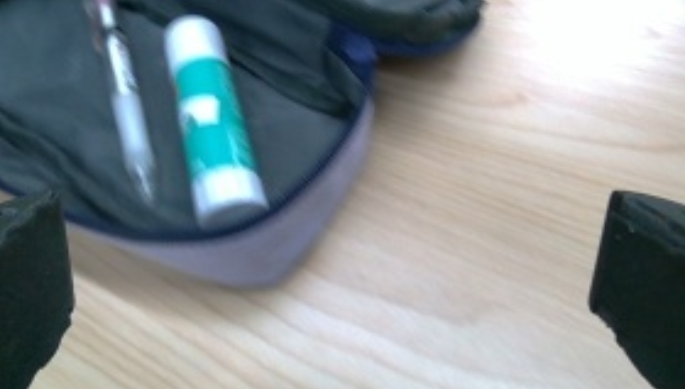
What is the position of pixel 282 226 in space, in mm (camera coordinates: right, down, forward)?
(-20, 10, 173)

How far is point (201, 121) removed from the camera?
191mm

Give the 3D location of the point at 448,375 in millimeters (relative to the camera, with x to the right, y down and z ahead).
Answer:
(35, 60, 184)

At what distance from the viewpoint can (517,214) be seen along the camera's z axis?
0.215 m

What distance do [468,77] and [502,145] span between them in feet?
0.130

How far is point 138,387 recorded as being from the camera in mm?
178

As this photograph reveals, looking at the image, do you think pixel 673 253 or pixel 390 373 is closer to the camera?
pixel 673 253

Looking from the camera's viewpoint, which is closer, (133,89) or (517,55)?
(133,89)

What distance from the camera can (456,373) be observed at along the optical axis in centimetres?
18.4

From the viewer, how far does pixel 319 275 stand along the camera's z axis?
0.656 feet

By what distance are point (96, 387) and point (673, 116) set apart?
9.97 inches

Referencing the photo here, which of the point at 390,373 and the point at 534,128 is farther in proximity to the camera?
the point at 534,128

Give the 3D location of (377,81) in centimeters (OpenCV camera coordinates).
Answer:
(1.6, -5.2, 24.8)

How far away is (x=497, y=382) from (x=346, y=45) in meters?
0.131

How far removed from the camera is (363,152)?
0.211 meters

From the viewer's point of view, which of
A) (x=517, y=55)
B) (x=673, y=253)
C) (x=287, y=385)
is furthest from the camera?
(x=517, y=55)

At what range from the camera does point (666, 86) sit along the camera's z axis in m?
0.248

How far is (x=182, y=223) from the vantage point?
193mm

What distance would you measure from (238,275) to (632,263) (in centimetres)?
13.1

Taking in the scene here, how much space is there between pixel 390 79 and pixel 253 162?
91 mm

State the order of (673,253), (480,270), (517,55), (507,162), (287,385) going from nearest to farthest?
(673,253), (287,385), (480,270), (507,162), (517,55)

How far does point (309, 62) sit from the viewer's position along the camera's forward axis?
22.4 centimetres
